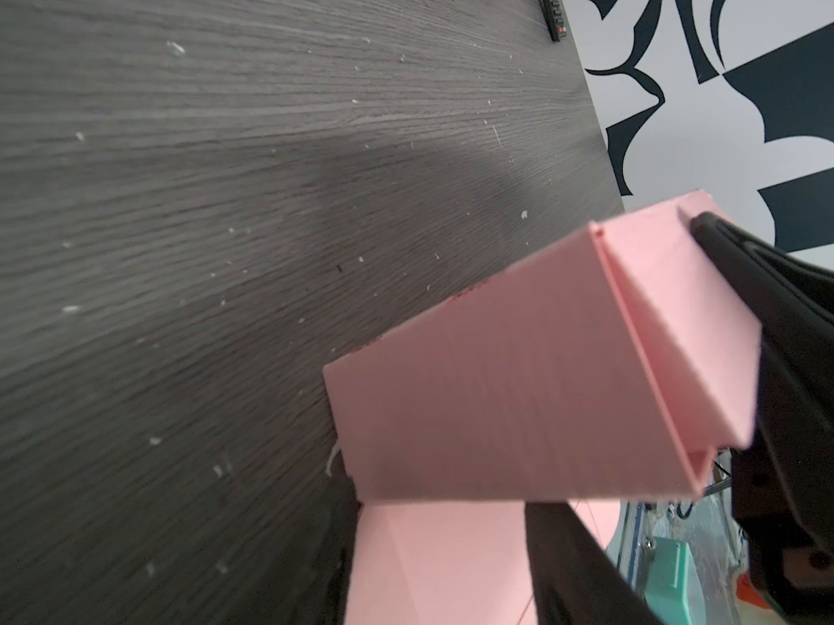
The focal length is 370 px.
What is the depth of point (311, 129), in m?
0.141
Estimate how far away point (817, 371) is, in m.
0.089
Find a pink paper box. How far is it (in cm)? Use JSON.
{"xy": [573, 381], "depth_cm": 7.1}
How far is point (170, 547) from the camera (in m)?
0.087
